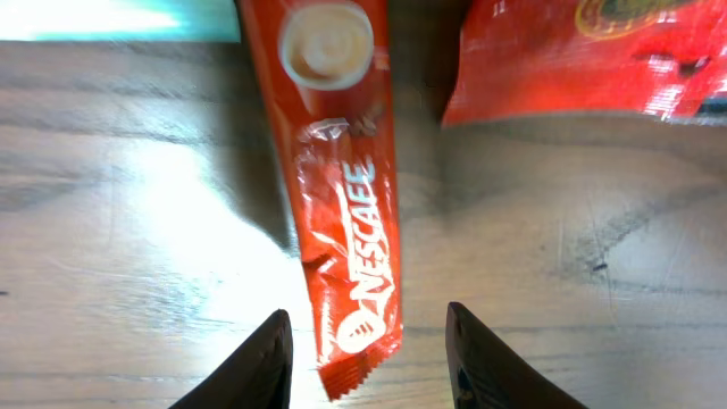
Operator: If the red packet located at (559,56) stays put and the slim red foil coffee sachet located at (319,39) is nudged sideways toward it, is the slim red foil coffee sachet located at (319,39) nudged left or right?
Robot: right
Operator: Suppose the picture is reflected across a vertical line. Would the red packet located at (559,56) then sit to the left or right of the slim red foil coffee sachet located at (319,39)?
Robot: left
